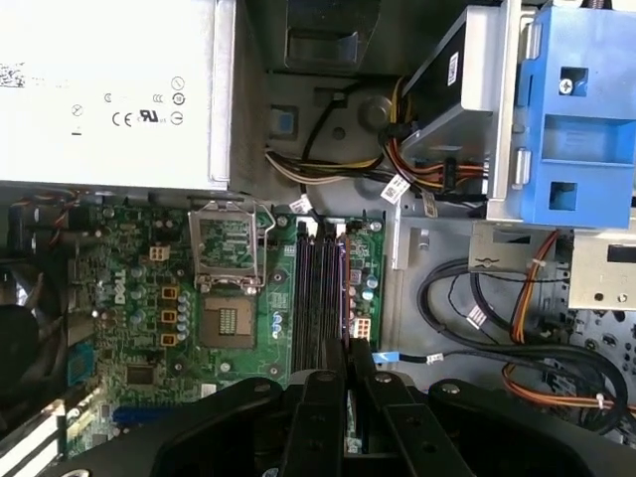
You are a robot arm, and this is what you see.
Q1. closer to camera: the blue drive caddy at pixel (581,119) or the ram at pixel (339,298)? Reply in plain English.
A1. Between the blue drive caddy at pixel (581,119) and the ram at pixel (339,298), the one closer to the camera is the blue drive caddy.

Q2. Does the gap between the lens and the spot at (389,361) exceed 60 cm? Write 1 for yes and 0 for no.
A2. 0

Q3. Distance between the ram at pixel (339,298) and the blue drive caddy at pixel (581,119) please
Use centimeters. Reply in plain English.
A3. The distance separating the ram at pixel (339,298) and the blue drive caddy at pixel (581,119) is roughly 19.5 cm.

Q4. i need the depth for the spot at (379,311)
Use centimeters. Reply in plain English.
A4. Seen from the camera, the spot at (379,311) lies at a depth of 31.1 cm.

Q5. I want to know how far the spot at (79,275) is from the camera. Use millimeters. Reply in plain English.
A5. Looking through the camera, the spot at (79,275) is about 299 mm away.

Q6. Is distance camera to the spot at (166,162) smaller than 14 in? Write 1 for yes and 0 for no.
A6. 1

